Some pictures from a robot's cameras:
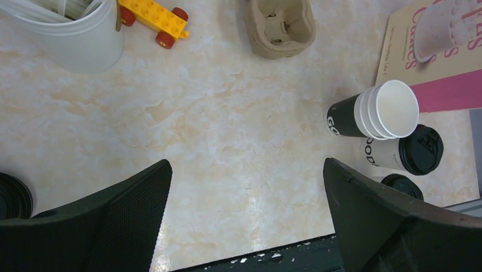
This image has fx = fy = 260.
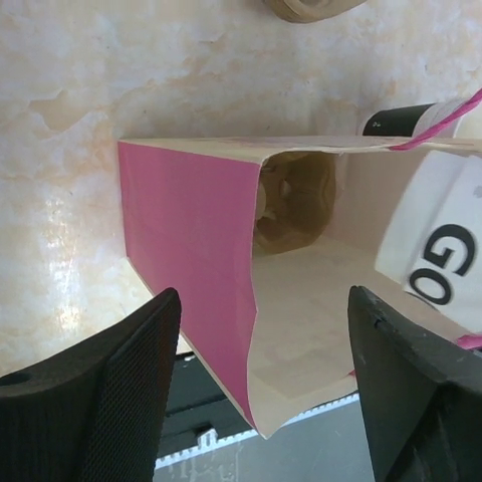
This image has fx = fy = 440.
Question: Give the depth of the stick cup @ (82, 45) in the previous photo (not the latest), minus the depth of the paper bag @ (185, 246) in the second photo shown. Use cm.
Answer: 6.9cm

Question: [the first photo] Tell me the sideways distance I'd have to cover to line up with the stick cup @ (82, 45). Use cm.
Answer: 18.2cm left

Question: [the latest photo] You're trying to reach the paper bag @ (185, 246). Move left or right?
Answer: Left

